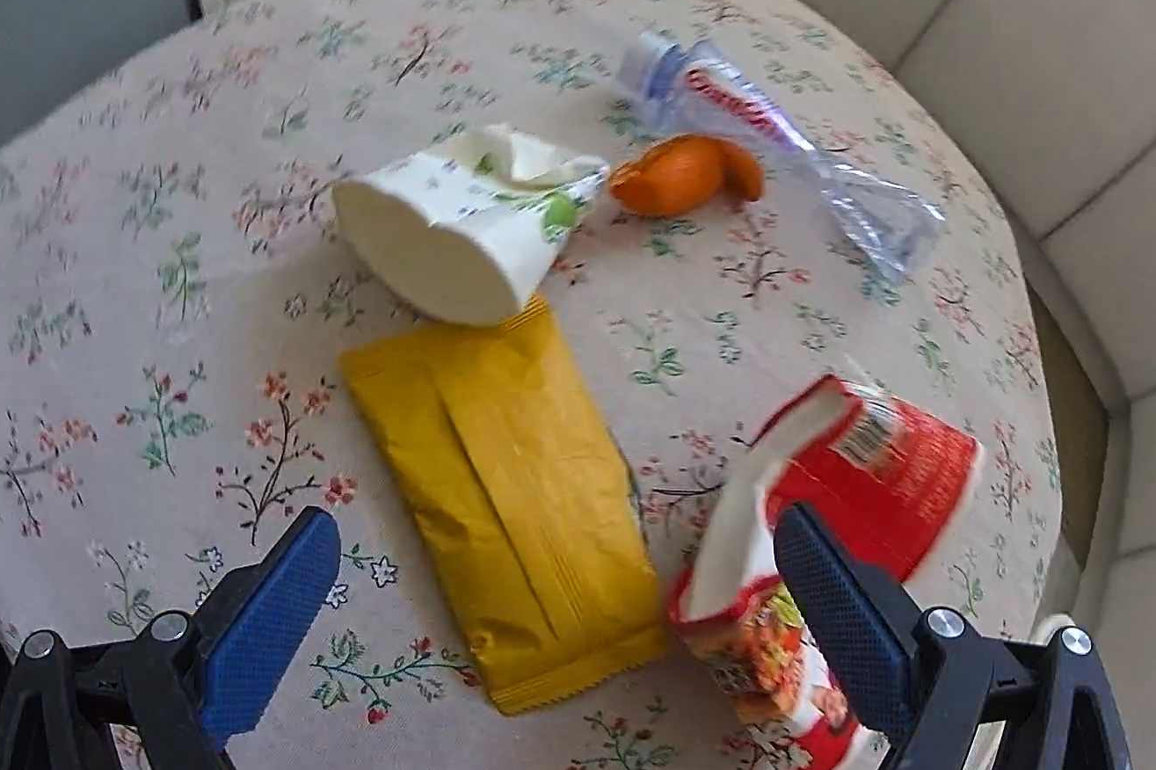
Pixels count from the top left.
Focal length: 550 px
[request] If a person has spotted the crushed paper cup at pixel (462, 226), is looking leftward in the picture the right advice for finding the plastic bottle at pixel (682, 91)?
[reply] no
[request] To stop the yellow snack wrapper from being pushed sideways into the plastic bottle at pixel (682, 91), which side of the yellow snack wrapper should a stopper go on, right or left, as the camera sees it?
[reply] right
[request] Suppose a haze effect is added that grows stronger toward the bottom of the picture; which of the crushed paper cup or the yellow snack wrapper looks hazier?
[reply] the yellow snack wrapper
